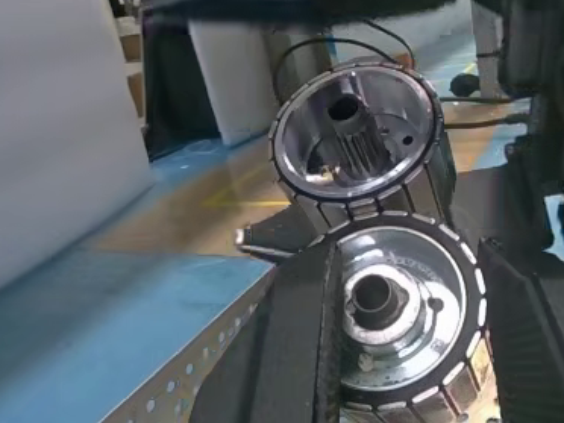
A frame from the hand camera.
Input: Find the distance between the point at (532, 317) and the metal roller at (401, 311).
[A] 0.5 inches [B] 1.0 inches
Output: [B]
Input: Guess how far the metal roller at (401, 311) is from the lens.
[A] 3.7 inches [B] 1.7 inches
Output: [A]
Input: Compute the depth of the point at (85, 250) in camera coordinates.
[A] 6.3 inches [B] 3.1 inches [C] 24.9 inches [D] 12.5 inches
Output: [C]
Input: is the point at (416, 319) behind the point at (488, 206) depth-wise
[A] No [B] Yes
Output: [A]
Input: Say the depth of the point at (378, 349).
[A] 8.7 inches [B] 5.6 inches [C] 3.6 inches
Output: [C]
Input: Determine whether the point at (394, 420) is positioned farther from the camera than the point at (532, 317).
[A] Yes [B] No
Output: [A]
